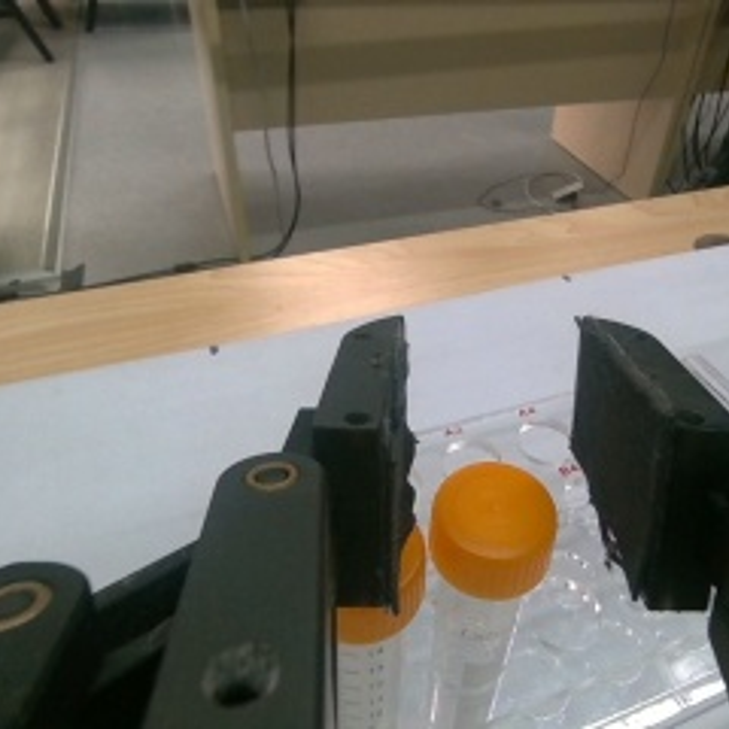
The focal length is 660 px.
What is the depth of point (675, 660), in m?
0.207
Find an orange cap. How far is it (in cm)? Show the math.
Position in the image: (493, 520)
Opposite edges: (495, 463), (495, 599)
Apparent size = 599 - 463 = 136 px
True size ≈ 2.2 cm
Depth = focal length · true size / apparent size = 660 · 2.2 / 136 = 10.7 cm
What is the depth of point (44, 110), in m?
2.379
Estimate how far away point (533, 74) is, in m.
1.527
